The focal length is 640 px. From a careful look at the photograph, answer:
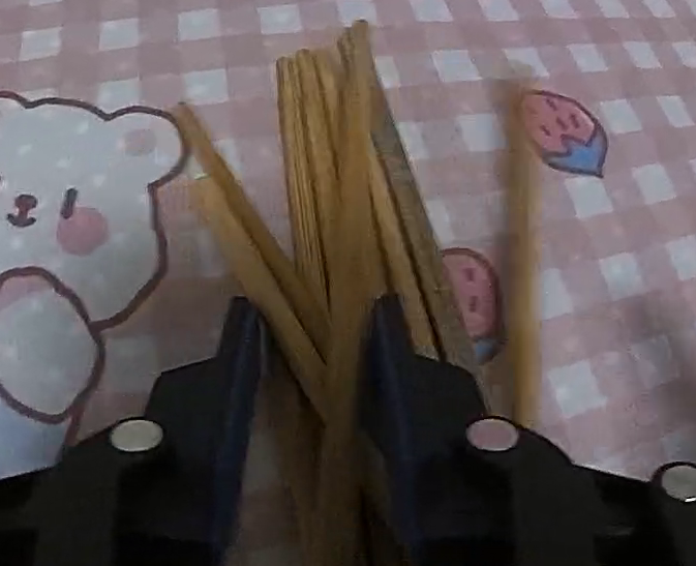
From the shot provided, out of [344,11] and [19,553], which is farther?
[344,11]

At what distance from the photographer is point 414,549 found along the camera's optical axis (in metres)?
0.076

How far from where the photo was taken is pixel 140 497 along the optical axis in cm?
7.6

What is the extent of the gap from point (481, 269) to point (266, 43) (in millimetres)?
86

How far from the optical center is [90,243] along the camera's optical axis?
0.139 metres

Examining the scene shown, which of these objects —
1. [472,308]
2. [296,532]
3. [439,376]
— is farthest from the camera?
[472,308]

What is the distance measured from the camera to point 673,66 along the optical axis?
0.629 feet

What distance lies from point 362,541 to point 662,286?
9.9 centimetres

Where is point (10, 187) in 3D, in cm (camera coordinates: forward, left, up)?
(14.1, 8.3, 2.1)

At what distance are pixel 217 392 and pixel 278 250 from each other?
5.4 centimetres

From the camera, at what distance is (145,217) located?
0.471ft

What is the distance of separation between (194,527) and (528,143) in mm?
135

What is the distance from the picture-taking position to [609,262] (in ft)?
0.511

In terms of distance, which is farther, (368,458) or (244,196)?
(244,196)

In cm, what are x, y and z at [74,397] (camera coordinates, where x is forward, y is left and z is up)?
(12.5, 5.6, -2.6)

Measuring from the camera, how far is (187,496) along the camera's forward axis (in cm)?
7.7

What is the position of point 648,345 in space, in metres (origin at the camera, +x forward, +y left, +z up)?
(0.148, -0.074, -0.018)

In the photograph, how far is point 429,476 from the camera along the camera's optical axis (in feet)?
0.270

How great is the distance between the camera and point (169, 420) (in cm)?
8.9

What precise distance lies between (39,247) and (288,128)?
2.67 inches

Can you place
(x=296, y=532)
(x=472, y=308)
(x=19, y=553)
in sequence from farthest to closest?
(x=472, y=308) > (x=296, y=532) > (x=19, y=553)

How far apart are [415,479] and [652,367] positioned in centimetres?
9.1

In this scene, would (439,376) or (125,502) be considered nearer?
(125,502)
